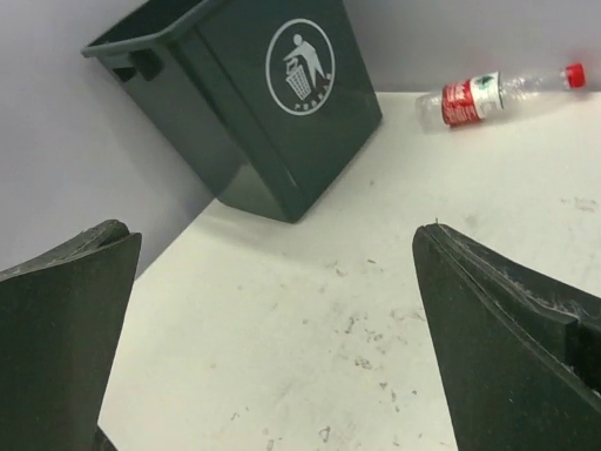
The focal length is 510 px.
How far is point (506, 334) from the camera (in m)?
0.090
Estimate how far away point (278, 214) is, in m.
0.767
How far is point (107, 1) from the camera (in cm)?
80.7
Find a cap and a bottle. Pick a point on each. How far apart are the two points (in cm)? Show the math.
Cap: at (575, 69), depth ≈ 66.0 cm
Bottle: at (486, 98), depth ≈ 70.5 cm
Gap across the image ≈ 10.5 cm
Depth gap = 70.5 - 66.0 = 4.5 cm
Straight-line distance = sqrt(gap across the image^2 + depth gap^2) = sqrt(10.5^2 + 4.5^2) = 11.4 cm
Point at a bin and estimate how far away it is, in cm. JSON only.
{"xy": [234, 60], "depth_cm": 62.5}
